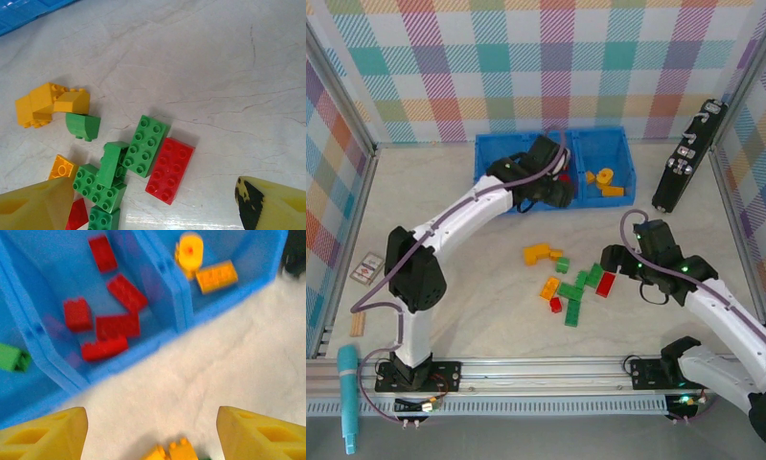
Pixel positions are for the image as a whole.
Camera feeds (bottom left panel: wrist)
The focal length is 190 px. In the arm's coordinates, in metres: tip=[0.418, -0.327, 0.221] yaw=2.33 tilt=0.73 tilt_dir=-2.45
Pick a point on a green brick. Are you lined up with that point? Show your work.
Green brick: pixel (11, 358)
Spot straight below the gripper: (143, 404)
Offset right in the image ≈ -0.181 m
Offset up in the image ≈ 0.062 m
Image right, in the arm's axes = (cos(yaw), sin(yaw)) = (cos(2.33), sin(2.33)) = (-0.688, 0.725)
Image up, in the arm's axes = (-sin(yaw), cos(yaw)) = (-0.725, -0.688)
Move = offset right × image right + offset up × image up = -0.181 × (-0.688, 0.725) + 0.062 × (-0.725, -0.688) = (0.080, -0.174) m
New position = tip + move = (0.418, -0.327) + (0.080, -0.174) = (0.498, -0.501) m
Distance to move = √(0.080² + (-0.174)²) = 0.192 m
Lined up (within 0.02 m)? 0.192 ≥ 0.02, so no
